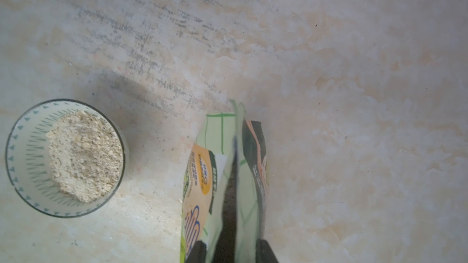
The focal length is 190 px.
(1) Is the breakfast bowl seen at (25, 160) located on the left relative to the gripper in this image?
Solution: Yes.
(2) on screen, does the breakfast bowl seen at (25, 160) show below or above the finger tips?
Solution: Above.
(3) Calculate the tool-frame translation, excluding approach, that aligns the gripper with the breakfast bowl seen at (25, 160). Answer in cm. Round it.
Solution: 22 cm to the left; 3 cm down.
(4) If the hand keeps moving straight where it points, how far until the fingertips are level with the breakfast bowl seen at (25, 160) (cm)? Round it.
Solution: 11 cm.
